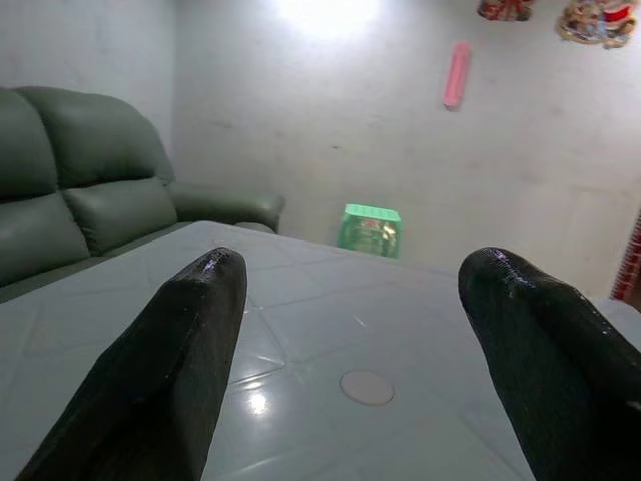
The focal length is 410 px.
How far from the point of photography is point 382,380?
0.39 meters

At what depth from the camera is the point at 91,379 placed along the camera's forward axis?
0.06m

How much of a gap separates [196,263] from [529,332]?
0.223ft

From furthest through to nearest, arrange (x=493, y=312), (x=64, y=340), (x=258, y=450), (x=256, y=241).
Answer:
(x=256, y=241) → (x=64, y=340) → (x=258, y=450) → (x=493, y=312)

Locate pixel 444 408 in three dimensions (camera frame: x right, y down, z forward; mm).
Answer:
(112, 154, 364)

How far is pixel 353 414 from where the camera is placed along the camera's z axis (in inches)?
13.40

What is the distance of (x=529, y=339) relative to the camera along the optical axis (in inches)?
2.82

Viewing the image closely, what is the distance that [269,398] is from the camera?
0.34 m

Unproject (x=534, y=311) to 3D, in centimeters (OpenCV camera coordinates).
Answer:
(3.7, 1.3, 7.0)

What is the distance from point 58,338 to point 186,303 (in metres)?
0.40

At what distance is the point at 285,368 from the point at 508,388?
332 millimetres

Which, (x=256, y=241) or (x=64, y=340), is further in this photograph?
(x=256, y=241)

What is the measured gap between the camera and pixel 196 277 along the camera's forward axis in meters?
0.08

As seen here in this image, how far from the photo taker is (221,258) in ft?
0.29

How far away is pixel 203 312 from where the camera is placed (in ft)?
0.23

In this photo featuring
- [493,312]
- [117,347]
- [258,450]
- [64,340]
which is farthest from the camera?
[64,340]

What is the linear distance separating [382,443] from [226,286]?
28.3 centimetres

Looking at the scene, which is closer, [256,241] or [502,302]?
[502,302]

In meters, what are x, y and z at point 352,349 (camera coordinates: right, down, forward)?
(0.035, 0.122, 0.441)

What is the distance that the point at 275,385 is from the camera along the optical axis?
1.191ft

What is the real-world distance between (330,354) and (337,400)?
0.07m

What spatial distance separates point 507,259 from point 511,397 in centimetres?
2.9
